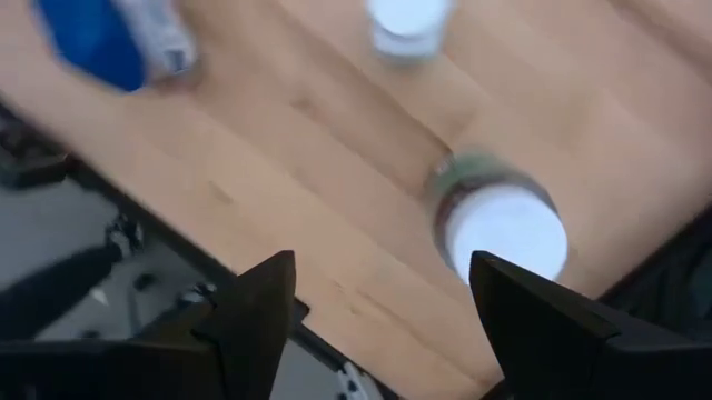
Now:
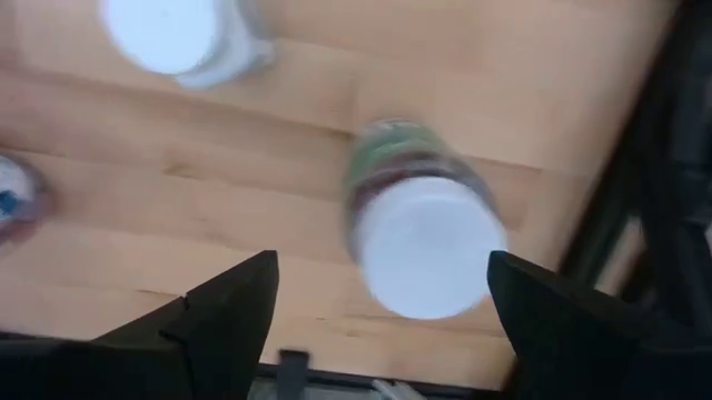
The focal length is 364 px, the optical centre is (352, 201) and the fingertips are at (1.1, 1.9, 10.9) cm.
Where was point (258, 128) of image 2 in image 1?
[383, 108]
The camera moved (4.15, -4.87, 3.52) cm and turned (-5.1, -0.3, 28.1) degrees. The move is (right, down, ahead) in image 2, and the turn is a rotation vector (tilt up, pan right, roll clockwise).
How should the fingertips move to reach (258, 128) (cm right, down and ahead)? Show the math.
Match in image 1: (383, 108)
Lens distortion: small
Corrected for the turn = (383, 108) rotated by (5.1, 0.3, -28.1) degrees = (329, 70)
Shift in x = 329 − 258 = 71 px
Pixels from centre = 329 − 352 = -23 px
Depth = (focal length × move right − pixels from centre × move ahead) ÷ shift = (364 × 4.15 − (-23) × 3.52) ÷ 71 = (1510.6 − (-80.96)) ÷ 71 = 1591.56 ÷ 71 = 22.4 cm
Right of the camera = (x − centre x) × depth ÷ focal length = (258 − 352) × 22.4 ÷ 364 = -5.8 cm
Down from the camera = (y − centre y) × depth ÷ focal length = (128 − 201) × 22.4 ÷ 364 = -4.5 cm
From the fingertips = (right, down, depth) − fingertips = (-5.8, -4.5, 22.4) − (1.1, 1.9, 10.9) = (-6.9, -6.4, 11.5) cm
Between the fingers? no
